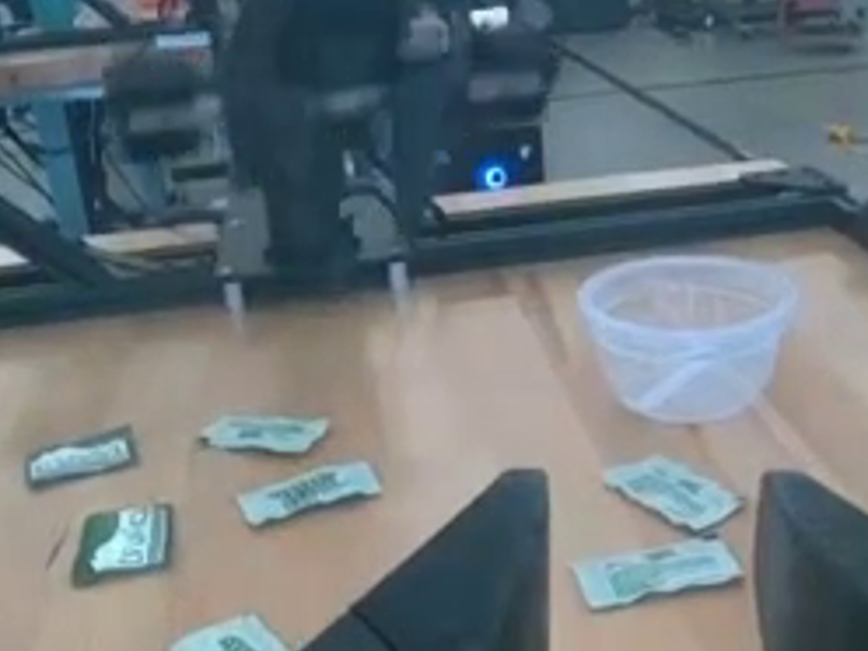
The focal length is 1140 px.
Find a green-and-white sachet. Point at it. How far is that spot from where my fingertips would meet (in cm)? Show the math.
Where the fingertips would meet: pixel (658, 550), depth ≈ 10.9 cm
Green-and-white sachet: pixel (677, 568), depth ≈ 43.9 cm
Forward = object depth - fingertip depth = 43.9 - 10.9 = 33.0 cm
Right of the fingertips ≈ 3.9 cm
Down from the fingertips ≈ 6.3 cm
Straight-line distance = √(forward² + right² + down²) = √(33.0² + 3.9² + 6.3²) = 33.8 cm
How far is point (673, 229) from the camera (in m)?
0.808
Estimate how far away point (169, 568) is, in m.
0.461
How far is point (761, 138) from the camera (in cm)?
404.5
